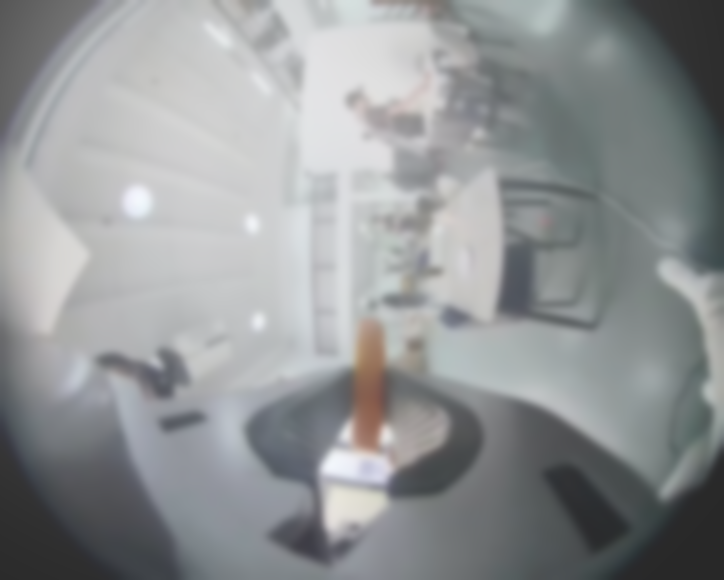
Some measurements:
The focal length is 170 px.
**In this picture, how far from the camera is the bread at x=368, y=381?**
approximately 0.10 metres

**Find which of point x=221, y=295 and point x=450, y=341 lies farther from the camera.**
point x=221, y=295

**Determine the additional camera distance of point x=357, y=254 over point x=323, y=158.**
approximately 1.93 metres

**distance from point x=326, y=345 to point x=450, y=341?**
approximately 4.07 metres

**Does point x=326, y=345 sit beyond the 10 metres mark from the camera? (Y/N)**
N

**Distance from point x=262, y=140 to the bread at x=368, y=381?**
approximately 7.86 metres

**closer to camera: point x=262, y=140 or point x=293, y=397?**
point x=293, y=397

